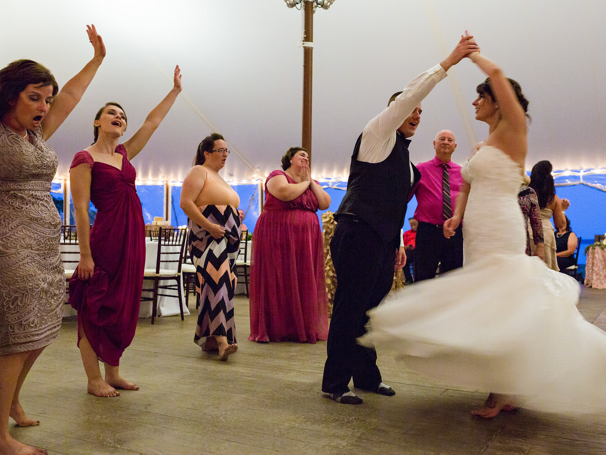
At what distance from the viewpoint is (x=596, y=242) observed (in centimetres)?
922

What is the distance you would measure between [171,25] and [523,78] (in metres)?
7.01

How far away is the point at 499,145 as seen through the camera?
2.09 m

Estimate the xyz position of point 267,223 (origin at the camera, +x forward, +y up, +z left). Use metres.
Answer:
(3.91, 0.03, 0.26)

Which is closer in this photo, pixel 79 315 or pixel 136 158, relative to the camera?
pixel 79 315

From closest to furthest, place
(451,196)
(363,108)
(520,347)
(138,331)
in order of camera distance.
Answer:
1. (520,347)
2. (451,196)
3. (138,331)
4. (363,108)

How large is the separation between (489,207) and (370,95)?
9687 mm

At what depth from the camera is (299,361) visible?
316 centimetres

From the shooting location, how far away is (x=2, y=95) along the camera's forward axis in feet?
5.62

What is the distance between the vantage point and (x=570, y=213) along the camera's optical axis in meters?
12.0

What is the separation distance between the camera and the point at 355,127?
490 inches

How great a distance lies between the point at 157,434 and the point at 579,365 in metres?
1.46

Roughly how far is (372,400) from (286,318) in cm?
166

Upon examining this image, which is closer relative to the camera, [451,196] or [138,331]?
[451,196]

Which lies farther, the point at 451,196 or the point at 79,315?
the point at 451,196

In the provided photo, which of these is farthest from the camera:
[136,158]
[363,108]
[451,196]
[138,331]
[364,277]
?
[136,158]

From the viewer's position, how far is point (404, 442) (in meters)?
1.80

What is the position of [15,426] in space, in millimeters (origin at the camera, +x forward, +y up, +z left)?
(1978, -742, 1071)

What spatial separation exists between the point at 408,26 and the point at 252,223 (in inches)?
302

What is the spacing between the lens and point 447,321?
1.82 meters

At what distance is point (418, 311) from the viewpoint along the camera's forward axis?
1902mm

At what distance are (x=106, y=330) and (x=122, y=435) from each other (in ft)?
2.31

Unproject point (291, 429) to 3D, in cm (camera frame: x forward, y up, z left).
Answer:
(195, -74, 4)
